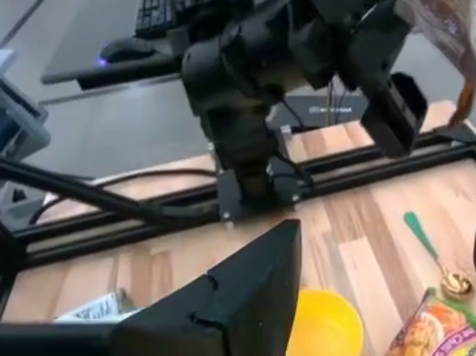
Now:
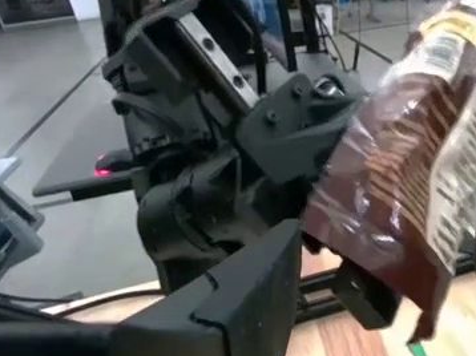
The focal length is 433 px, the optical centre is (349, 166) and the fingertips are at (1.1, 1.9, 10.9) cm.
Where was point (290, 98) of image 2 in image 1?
out of view
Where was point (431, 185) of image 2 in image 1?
[471, 5]
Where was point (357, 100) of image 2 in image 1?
out of view
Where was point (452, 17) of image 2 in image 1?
out of view
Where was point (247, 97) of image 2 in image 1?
out of view
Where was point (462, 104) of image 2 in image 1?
out of view
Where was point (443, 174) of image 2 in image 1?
out of view
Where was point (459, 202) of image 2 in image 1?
out of view
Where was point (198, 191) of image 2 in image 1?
[249, 38]
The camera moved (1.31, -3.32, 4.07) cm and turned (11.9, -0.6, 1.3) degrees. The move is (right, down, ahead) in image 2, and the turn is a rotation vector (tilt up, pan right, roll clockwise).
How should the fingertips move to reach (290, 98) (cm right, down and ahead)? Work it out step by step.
Match in image 1: out of view, so can't triangulate
Depth ≈ 20.3 cm
Right of the camera = (x - centre x) · depth / focal length = (290 - 349) · 20.3 / 433 = -2.8 cm
Down from the camera = (y - centre y) · depth / focal length = (98 - 166) · 20.3 / 433 = -3.2 cm
Offset = (right, down, depth) - fingertips = (-2.8, -3.2, 20.3) - (1.1, 1.9, 10.9) = (-3.9, -5.1, 9.4) cm
Between the fingers? no
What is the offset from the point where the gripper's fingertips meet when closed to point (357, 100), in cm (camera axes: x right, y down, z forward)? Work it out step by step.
Match in image 1: out of view, so can't triangulate
Depth ≈ 19.7 cm
Right of the camera = (x - centre x) · depth / focal length = (357 - 349) · 19.7 / 433 = 0.4 cm
Down from the camera = (y - centre y) · depth / focal length = (100 - 166) · 19.7 / 433 = -3.0 cm
Offset = (right, down, depth) - fingertips = (0.4, -3.0, 19.7) - (1.1, 1.9, 10.9) = (-0.7, -4.9, 8.8) cm
Between the fingers? no
